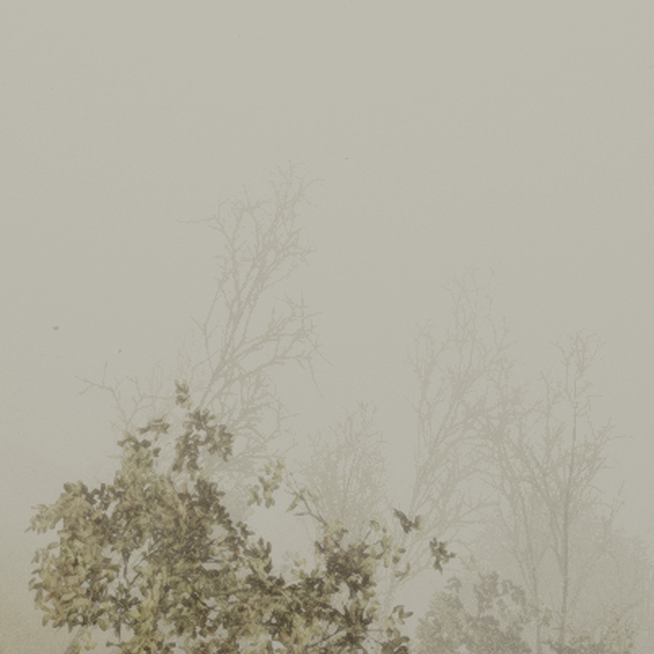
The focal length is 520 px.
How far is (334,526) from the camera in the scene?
6.15 metres

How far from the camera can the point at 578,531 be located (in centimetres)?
2709

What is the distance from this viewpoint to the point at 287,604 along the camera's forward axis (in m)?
5.06

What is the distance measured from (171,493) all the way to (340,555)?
83.2 inches

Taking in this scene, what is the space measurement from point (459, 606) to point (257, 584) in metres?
9.57

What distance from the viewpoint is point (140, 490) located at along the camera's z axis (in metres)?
5.23

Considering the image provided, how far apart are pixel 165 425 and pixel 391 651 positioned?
325cm

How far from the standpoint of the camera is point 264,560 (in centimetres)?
568

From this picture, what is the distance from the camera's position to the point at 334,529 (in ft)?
20.1

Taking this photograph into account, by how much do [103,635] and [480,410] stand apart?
14072 millimetres

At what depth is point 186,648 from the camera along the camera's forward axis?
5527mm

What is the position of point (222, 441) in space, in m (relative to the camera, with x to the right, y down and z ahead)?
(-1.35, 1.45, 6.81)

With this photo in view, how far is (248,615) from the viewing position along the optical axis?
4675 millimetres
